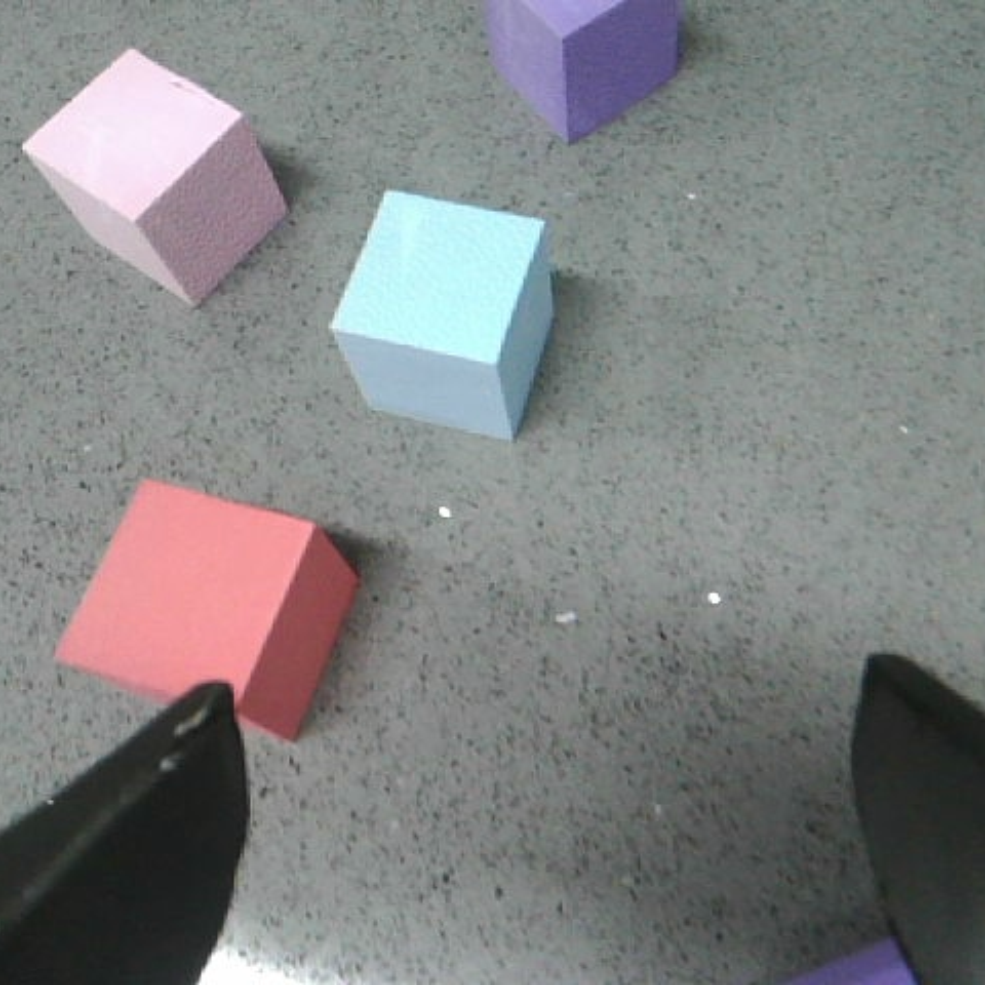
1. up or down, tool frame, gripper line to the purple cube seen at x=579, y=60, how far
(in centimetres) Format: JSON Positive means up.
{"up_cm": 8.1}
2. What advance is still needed to bring the fingertips level with the purple cube seen at x=579, y=60? (in centimetres) Format: JSON
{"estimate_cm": 33.8}
3. From the wrist camera, does the purple cube seen at x=579, y=60 show up left or right of the gripper? Format: JSON
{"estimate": "right"}
